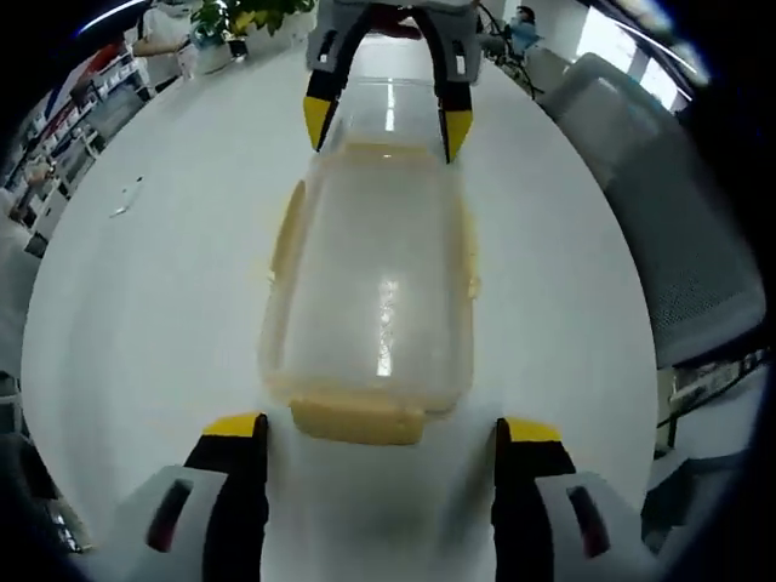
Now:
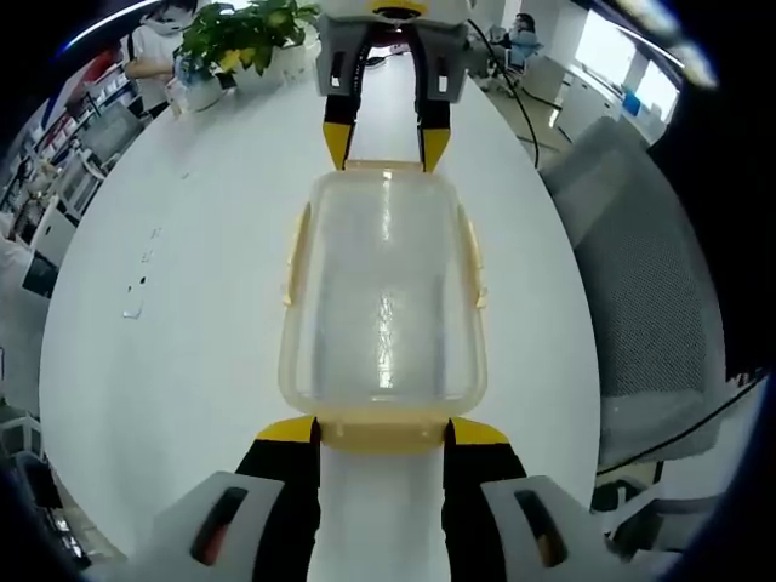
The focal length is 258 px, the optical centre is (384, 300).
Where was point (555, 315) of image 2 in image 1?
[576, 189]
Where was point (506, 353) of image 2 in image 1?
[534, 203]
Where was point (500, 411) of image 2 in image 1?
[543, 258]
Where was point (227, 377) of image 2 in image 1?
[205, 227]
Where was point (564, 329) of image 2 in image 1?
[587, 202]
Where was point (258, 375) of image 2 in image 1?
[242, 216]
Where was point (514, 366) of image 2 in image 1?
[546, 217]
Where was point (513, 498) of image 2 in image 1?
on the gripper
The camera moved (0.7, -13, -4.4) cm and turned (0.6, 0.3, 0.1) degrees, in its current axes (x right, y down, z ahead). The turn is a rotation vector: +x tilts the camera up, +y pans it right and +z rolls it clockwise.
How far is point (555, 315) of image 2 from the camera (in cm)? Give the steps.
Same point in image 1: (576, 189)
Lens distortion: too large to triangulate
Depth by eye: about 23.7 cm
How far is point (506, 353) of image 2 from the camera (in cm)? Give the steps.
Same point in image 1: (534, 203)
Lens distortion: too large to triangulate
Depth by eye: about 22.2 cm
